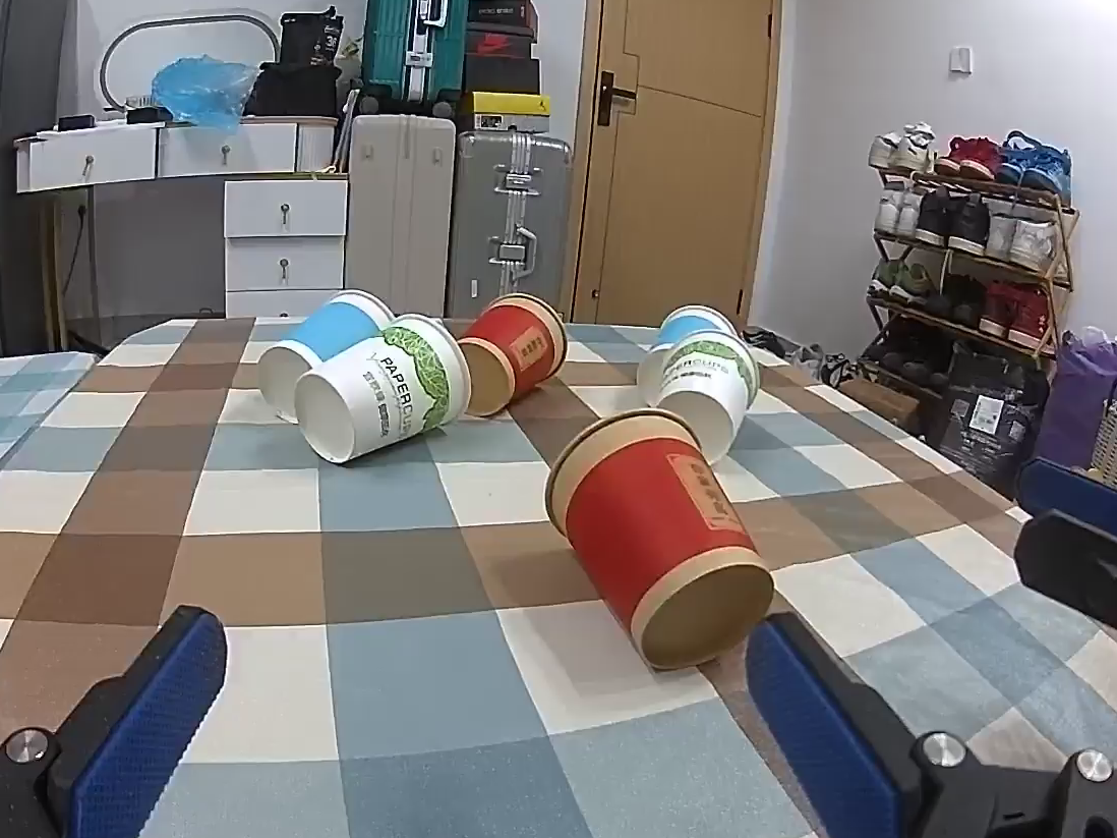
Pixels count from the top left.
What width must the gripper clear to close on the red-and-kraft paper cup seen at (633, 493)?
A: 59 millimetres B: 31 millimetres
A: 59 millimetres
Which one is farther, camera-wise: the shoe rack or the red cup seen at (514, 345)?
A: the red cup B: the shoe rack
B: the shoe rack
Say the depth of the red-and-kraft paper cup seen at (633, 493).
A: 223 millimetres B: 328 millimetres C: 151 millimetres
A: 223 millimetres
